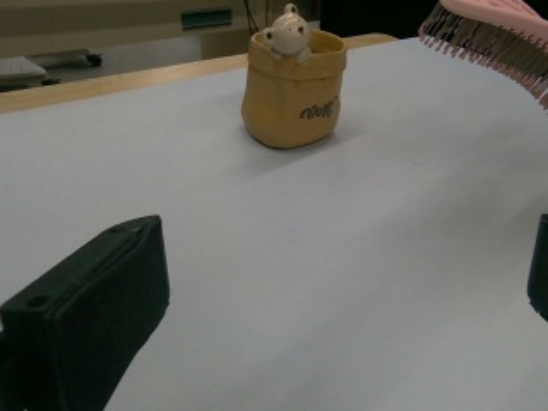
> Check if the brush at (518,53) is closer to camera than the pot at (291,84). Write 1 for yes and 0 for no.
1
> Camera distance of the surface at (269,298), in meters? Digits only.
0.199
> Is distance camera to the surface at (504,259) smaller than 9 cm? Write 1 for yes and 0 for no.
0
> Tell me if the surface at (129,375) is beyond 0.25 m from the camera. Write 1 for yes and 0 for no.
0
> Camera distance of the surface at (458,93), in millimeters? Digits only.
432
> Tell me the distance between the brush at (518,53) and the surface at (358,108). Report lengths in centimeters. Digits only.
20.4
